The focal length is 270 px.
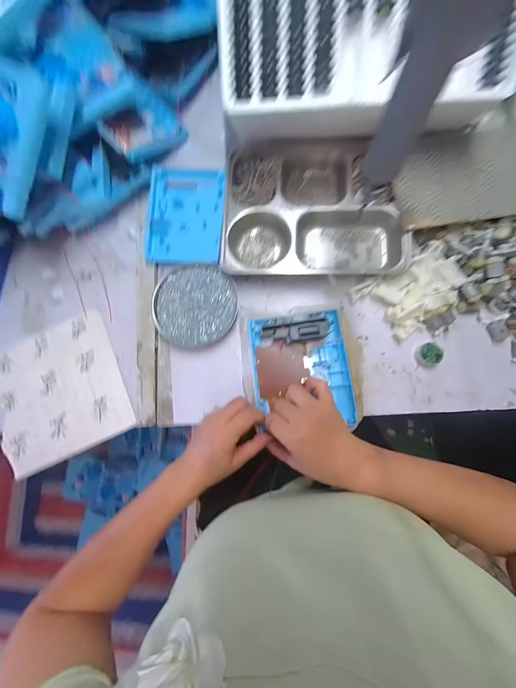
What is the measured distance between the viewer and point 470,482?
294 mm

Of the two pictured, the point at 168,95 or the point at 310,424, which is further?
the point at 168,95

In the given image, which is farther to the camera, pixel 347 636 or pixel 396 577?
pixel 396 577

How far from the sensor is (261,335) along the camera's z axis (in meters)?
0.383

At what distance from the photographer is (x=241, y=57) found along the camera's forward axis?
0.331 meters

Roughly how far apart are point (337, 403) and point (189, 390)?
228 mm

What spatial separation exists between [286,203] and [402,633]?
19.03 inches

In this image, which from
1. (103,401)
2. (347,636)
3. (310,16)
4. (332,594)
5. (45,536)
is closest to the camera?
(347,636)

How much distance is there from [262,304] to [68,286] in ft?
1.117

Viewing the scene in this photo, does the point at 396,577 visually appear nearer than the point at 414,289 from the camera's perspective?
Yes

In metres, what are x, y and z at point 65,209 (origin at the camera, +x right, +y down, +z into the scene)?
(-0.306, -0.214, 0.423)

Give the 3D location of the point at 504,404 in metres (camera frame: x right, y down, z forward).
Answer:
(0.356, 0.087, 0.383)

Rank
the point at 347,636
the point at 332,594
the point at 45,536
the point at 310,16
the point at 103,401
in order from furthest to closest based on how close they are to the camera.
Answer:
1. the point at 45,536
2. the point at 103,401
3. the point at 310,16
4. the point at 332,594
5. the point at 347,636

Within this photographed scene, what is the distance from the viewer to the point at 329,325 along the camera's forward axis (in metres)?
0.375

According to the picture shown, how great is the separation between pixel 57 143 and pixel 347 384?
509mm

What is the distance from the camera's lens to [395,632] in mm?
171

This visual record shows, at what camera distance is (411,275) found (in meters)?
0.393

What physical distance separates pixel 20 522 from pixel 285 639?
134.5 centimetres

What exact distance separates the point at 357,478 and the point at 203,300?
32.8cm

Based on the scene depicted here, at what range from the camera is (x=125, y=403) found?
0.424 m

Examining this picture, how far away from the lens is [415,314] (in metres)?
0.401

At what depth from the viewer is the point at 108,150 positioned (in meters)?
0.441

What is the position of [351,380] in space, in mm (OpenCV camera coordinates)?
(128, 50, 363)
